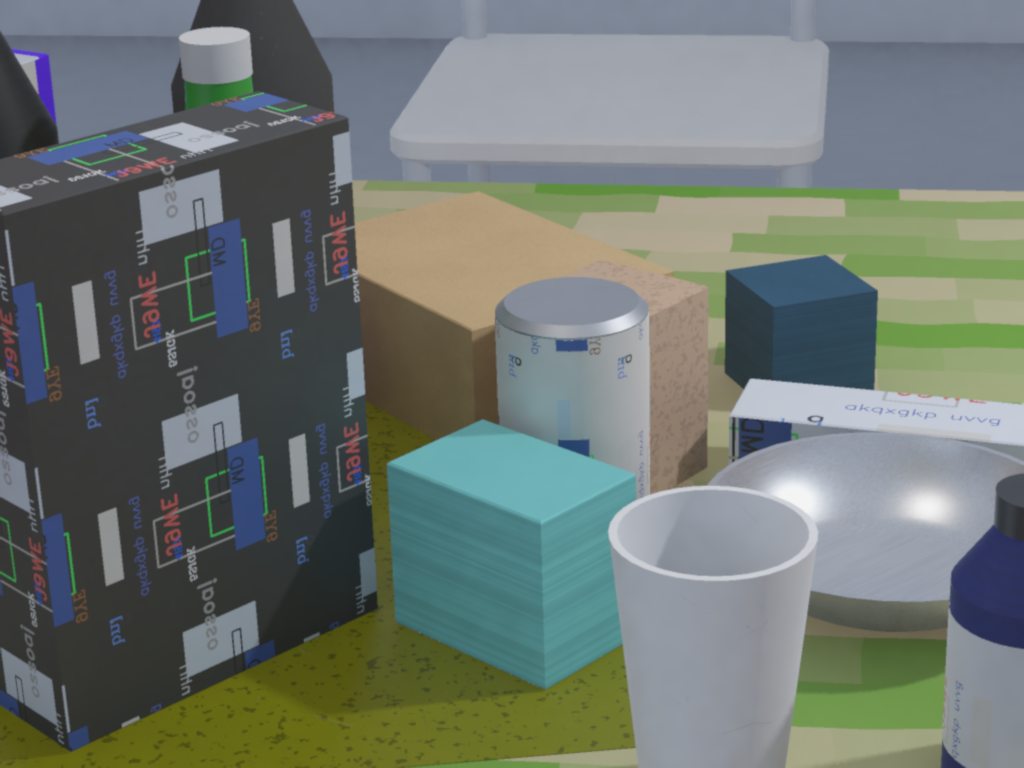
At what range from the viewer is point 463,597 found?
919 millimetres

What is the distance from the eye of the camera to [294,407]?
2.960ft

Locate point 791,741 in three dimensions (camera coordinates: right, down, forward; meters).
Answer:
(0.107, 0.137, 0.863)

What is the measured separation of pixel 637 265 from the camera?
114.6 cm

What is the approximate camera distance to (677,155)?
222.7 centimetres

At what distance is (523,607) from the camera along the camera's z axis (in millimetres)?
895

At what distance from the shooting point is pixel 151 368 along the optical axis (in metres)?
0.846

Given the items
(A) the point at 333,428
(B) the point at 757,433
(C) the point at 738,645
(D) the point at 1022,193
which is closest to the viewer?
(C) the point at 738,645

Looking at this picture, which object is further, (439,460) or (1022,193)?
(1022,193)

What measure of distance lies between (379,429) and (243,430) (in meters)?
0.258

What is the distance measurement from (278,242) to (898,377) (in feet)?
1.417

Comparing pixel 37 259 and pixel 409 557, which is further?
pixel 409 557

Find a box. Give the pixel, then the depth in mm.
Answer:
(177, 410), 861 mm

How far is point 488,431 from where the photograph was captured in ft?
3.122

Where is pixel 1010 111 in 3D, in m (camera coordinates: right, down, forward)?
(0.861, -0.470, 3.879)

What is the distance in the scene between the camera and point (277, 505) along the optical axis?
910 millimetres

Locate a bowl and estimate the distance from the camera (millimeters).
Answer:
(882, 518), 1017 millimeters

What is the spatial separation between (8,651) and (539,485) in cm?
21.9

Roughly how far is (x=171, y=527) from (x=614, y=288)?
225 mm
